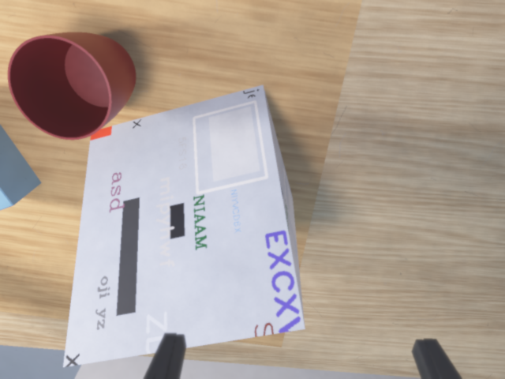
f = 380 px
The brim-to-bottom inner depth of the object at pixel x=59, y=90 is 61 mm.
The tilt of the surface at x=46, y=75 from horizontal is 85°.
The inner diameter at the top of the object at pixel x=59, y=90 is 62 mm.
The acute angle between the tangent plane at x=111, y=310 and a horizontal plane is 55°.
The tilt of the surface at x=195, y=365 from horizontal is 90°.
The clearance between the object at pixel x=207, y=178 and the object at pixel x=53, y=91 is 16 mm.
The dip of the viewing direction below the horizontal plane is 63°.
